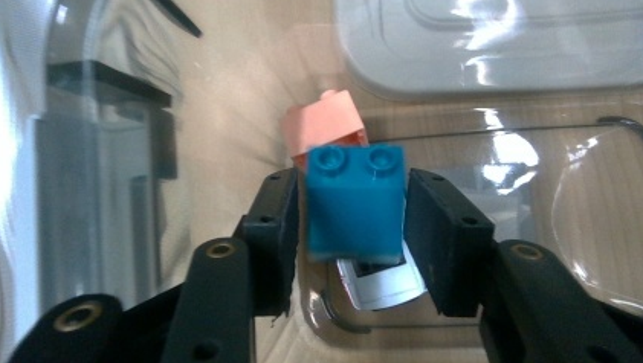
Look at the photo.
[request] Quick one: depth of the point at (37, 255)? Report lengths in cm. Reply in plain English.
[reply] About 7.3cm from the camera.
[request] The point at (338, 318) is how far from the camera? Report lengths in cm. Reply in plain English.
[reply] 17.6cm.
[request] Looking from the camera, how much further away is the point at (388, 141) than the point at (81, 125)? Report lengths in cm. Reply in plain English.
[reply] About 11.5cm further away.
